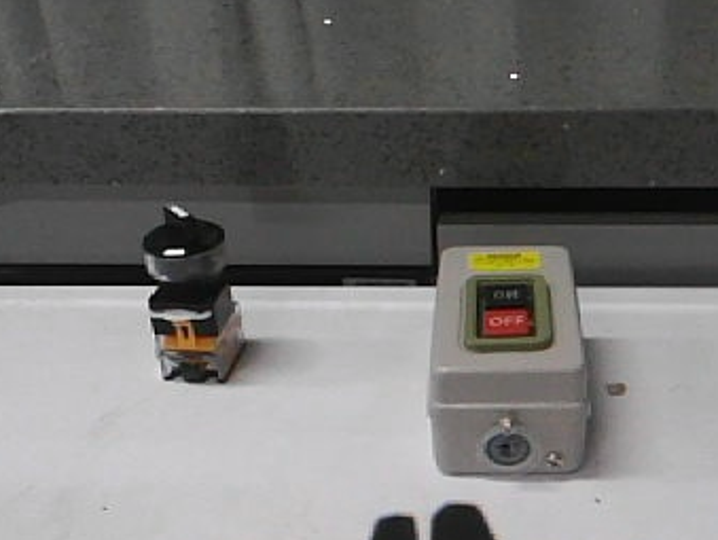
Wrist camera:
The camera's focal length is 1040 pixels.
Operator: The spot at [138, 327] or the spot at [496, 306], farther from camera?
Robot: Looks like the spot at [138, 327].
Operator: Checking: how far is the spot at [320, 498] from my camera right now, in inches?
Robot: That's 15.3 in.
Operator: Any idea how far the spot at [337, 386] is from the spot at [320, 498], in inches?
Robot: I get 2.9 in.
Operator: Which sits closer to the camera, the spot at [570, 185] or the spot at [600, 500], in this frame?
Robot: the spot at [600, 500]
